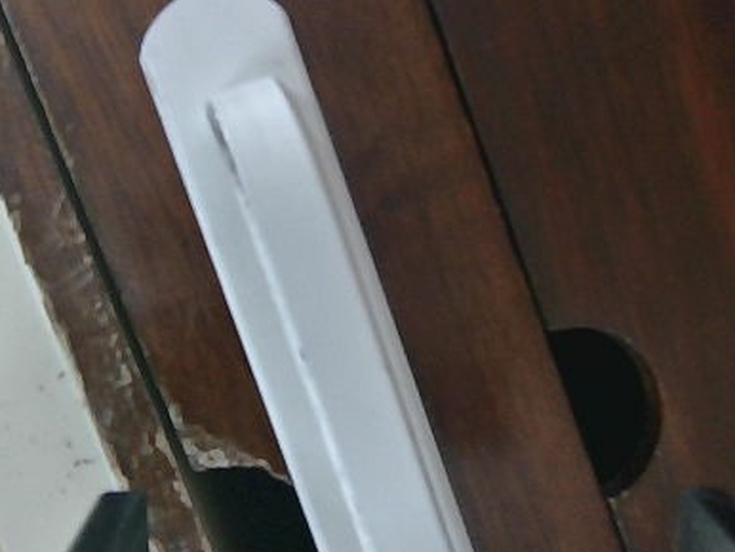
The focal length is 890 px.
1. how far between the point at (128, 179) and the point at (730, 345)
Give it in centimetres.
13.2
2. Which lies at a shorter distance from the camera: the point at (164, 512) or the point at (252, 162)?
point at (252, 162)
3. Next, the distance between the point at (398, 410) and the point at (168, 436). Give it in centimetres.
5.4
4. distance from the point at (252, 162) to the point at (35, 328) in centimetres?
6.4
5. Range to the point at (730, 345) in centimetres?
19.5
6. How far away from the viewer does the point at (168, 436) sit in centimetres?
17.9
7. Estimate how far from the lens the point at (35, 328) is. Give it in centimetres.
17.7
